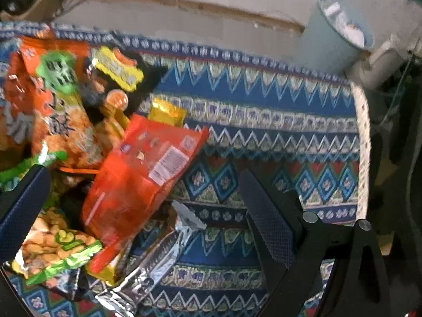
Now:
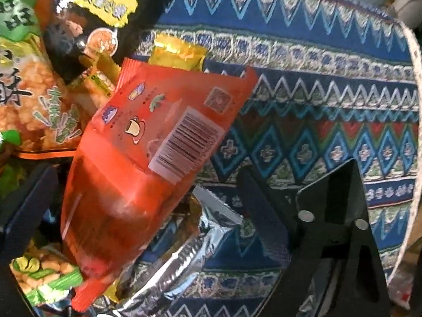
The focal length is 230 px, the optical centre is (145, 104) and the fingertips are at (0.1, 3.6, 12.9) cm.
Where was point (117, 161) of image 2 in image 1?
[130, 173]
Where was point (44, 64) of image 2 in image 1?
[83, 112]
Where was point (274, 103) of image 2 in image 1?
[232, 149]
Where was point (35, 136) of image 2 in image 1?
[76, 156]
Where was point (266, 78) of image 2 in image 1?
[227, 132]
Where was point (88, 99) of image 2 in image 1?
[106, 137]
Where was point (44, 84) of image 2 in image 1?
[83, 125]
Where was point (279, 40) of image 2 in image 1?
[239, 105]
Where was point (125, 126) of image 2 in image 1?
[135, 154]
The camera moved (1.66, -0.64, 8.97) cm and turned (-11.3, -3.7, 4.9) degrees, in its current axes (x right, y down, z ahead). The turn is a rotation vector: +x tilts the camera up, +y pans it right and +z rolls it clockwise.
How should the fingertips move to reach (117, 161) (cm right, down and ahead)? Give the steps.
Match in image 1: (130, 173)
Lens distortion: too large to triangulate
Estimated depth ≈ 10.8 cm
Right of the camera = (x - centre x) × depth / focal length = (117 - 145) × 10.8 / 230 = -1.3 cm
Down from the camera = (y - centre y) × depth / focal length = (161 - 104) × 10.8 / 230 = 2.7 cm
Offset = (right, down, depth) - fingertips = (-1.3, 2.7, 10.8) - (0.1, 3.6, 12.9) = (-1.4, -0.9, -2.1) cm
Between the fingers? maybe
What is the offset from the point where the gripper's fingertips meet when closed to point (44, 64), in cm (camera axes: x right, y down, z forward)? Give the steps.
Match in image 1: (83, 112)
Lens distortion: too large to triangulate
Estimated depth ≈ 13.4 cm
Right of the camera ≈ -6.4 cm
Down from the camera ≈ -2.5 cm
Offset = (right, down, depth) - fingertips = (-6.4, -2.5, 13.4) - (0.1, 3.6, 12.9) = (-6.5, -6.1, 0.5) cm
Between the fingers? no
